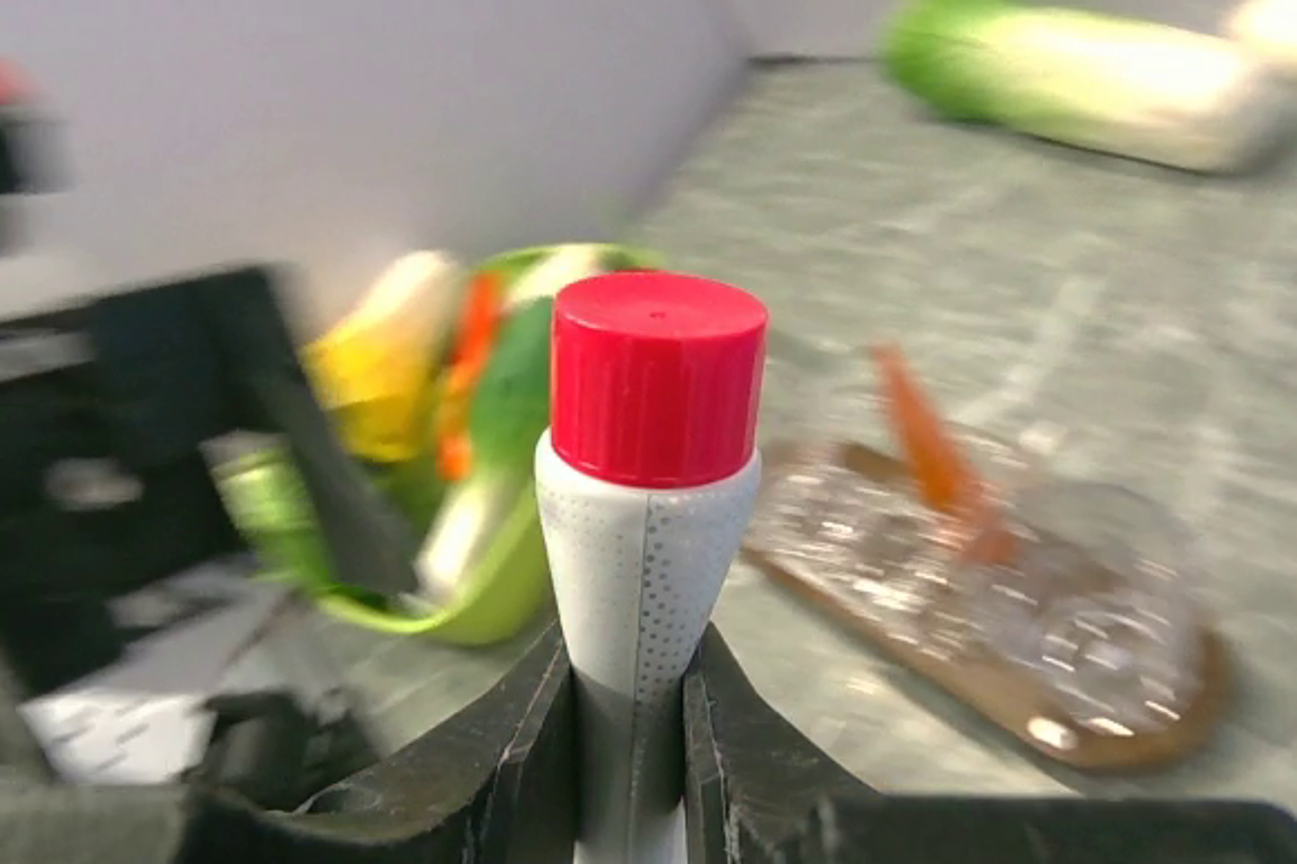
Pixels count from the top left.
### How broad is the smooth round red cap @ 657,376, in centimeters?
2.4 cm

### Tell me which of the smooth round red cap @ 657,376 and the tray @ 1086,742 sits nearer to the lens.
The smooth round red cap

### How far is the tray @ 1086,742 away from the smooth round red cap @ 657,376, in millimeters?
368 mm

